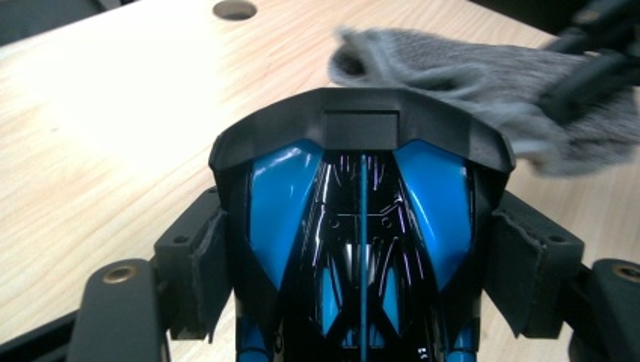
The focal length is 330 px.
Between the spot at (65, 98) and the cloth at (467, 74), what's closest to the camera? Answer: cloth at (467, 74)
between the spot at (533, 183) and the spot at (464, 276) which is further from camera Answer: spot at (533, 183)
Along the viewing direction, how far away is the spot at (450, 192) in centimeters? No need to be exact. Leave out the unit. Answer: 7
